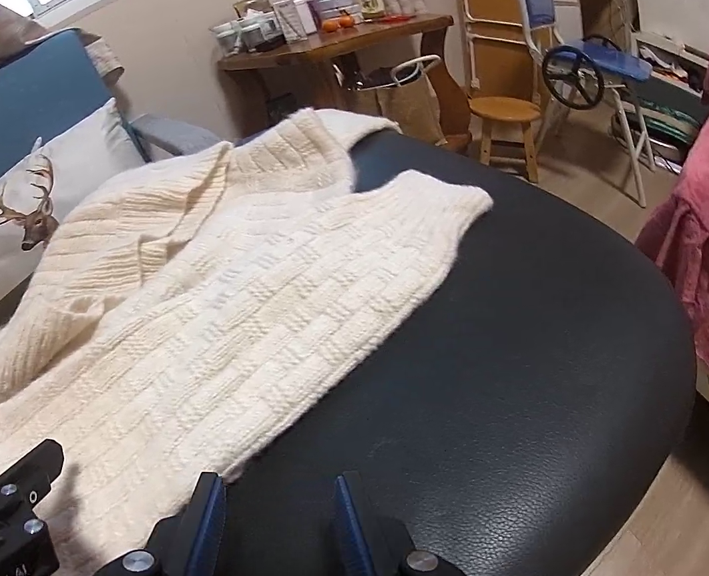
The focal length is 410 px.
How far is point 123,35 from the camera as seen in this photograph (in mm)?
947

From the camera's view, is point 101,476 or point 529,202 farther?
point 529,202

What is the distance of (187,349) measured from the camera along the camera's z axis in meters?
0.21

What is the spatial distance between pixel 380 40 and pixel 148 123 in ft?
1.94

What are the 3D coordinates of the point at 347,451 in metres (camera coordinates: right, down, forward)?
(-0.002, 0.072, 0.174)

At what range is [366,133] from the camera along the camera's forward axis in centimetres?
42.5

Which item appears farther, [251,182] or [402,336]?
[251,182]

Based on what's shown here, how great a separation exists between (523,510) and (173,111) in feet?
4.45

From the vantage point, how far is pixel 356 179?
33.3 cm

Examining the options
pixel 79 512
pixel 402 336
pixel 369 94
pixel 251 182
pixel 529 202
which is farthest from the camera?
pixel 369 94

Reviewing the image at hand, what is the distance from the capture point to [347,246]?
0.847ft

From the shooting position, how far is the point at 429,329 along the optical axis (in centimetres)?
21.8

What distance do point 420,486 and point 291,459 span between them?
6.0cm

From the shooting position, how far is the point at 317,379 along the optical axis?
197 mm

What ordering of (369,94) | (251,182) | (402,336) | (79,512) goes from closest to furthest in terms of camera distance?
(79,512), (402,336), (251,182), (369,94)

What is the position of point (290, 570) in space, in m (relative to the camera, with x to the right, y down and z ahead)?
(-0.022, 0.112, 0.136)

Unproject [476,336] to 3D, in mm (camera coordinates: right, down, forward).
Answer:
(64, 23, 210)

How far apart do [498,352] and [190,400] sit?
0.512 ft

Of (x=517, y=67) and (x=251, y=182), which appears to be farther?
(x=517, y=67)

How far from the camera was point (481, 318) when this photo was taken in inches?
8.60

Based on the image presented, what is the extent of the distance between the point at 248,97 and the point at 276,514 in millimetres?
1346

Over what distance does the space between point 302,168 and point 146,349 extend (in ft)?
0.69

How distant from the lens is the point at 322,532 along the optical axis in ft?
0.48
